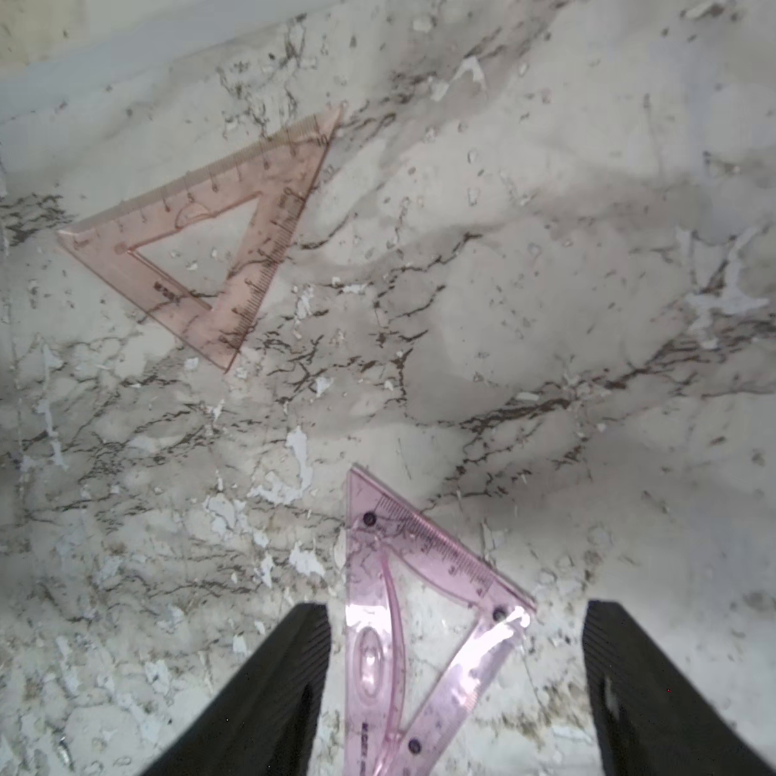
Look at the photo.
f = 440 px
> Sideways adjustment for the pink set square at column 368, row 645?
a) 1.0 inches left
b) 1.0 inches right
a
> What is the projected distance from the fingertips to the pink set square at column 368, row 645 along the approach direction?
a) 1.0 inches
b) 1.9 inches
a
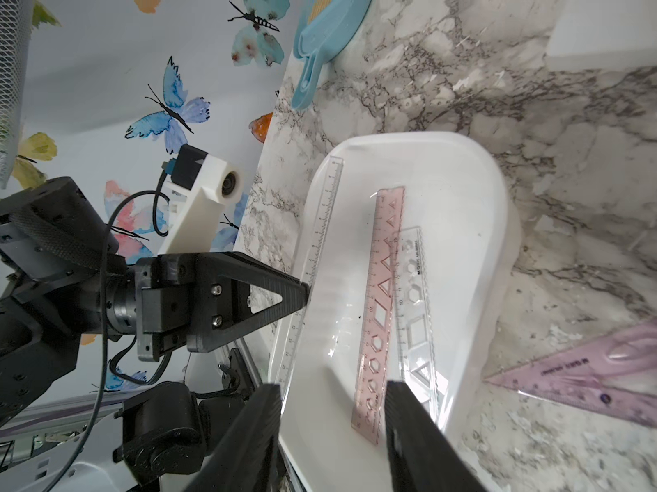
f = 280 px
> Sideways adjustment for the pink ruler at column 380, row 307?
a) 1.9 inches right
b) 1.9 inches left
a
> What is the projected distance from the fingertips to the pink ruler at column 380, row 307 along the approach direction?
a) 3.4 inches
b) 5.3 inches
b
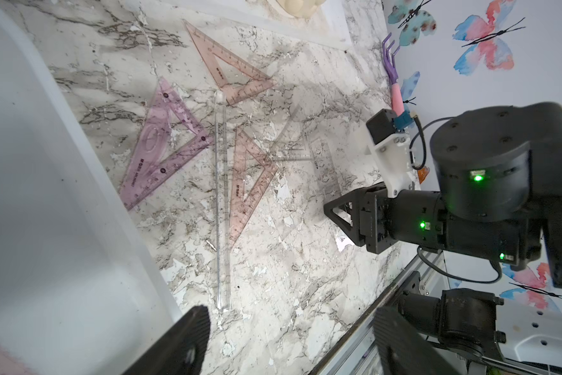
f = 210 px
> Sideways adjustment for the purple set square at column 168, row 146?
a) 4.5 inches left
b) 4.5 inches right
a
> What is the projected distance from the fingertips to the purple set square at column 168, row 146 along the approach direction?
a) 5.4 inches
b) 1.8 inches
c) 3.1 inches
a
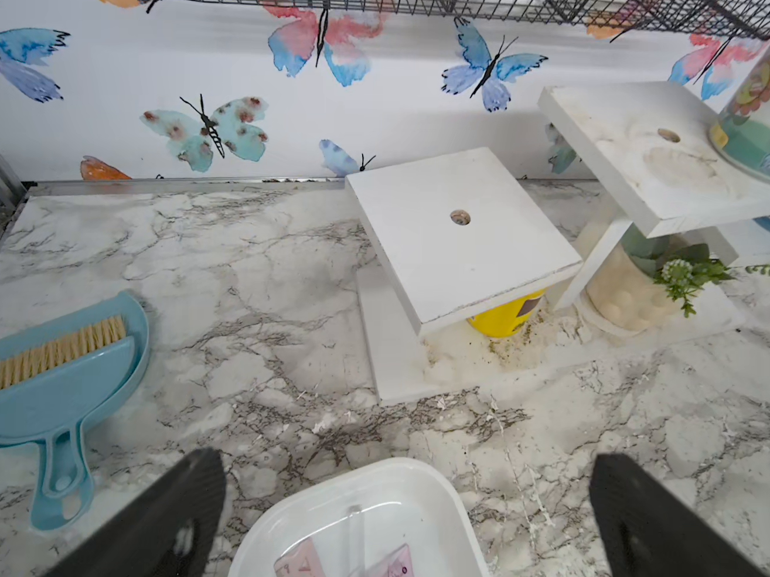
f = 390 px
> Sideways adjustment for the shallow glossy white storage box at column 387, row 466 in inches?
0.5 inches left
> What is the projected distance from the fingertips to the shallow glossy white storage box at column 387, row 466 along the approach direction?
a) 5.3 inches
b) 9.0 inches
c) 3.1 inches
a
